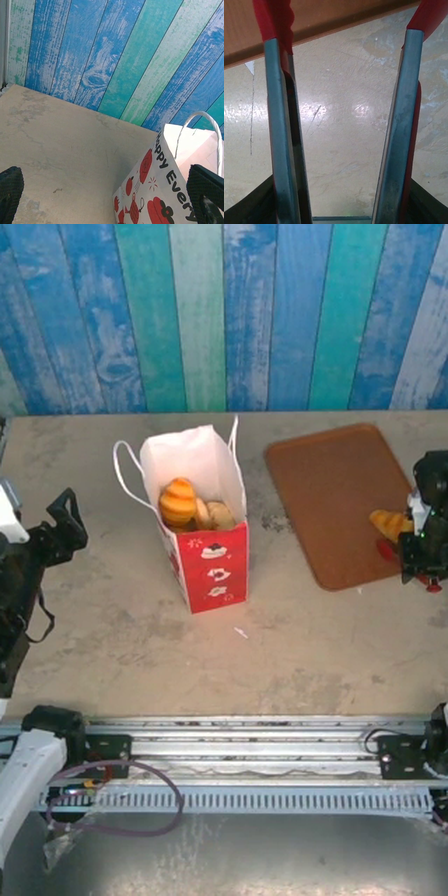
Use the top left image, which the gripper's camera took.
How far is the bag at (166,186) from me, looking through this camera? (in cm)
24.9 cm
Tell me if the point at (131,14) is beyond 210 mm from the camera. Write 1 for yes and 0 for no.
1
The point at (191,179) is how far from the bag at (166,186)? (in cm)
17.2 cm
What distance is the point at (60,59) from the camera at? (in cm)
59.6 cm
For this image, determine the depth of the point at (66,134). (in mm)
551 mm
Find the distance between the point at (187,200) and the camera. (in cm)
21.6 cm
